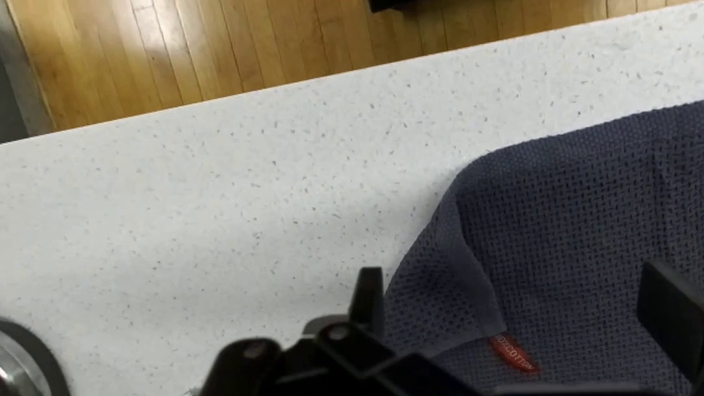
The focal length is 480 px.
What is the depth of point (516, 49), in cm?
27.8
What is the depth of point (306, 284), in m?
0.345
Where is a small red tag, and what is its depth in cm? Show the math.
Position in the image: (514, 352)
Endpoints: (494, 336), (530, 372)
Size in pixels = √((530 - 494)² + (372 - 336)²) = 51 px
Real size ≈ 3.5 cm
Depth = focal length × real size / size in pixels = 480 × 3.5 / 51 = 32.9 cm
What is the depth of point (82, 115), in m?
1.321
